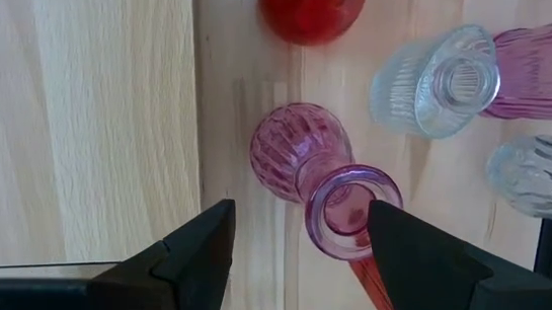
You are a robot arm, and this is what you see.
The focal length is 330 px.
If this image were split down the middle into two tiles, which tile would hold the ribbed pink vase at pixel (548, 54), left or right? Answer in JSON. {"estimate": "right"}
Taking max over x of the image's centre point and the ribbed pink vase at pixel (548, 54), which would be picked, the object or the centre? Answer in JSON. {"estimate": "the object"}
